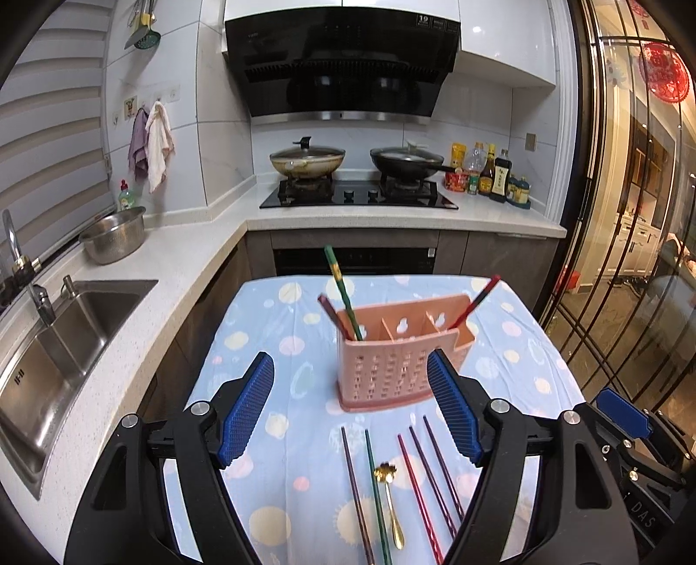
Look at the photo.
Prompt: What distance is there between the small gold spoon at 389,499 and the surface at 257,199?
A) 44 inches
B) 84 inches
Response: A

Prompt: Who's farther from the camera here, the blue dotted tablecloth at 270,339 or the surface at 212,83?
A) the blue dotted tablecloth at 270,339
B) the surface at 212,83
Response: B

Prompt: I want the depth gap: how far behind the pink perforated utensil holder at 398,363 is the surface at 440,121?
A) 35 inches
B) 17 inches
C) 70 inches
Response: A

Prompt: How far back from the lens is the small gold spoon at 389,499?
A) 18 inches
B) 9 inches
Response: B

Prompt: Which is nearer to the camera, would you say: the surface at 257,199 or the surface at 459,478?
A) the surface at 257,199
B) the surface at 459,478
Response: B

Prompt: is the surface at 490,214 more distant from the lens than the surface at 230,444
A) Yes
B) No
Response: A

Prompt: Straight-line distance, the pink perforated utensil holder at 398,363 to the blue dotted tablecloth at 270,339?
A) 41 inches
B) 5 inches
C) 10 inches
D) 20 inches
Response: C

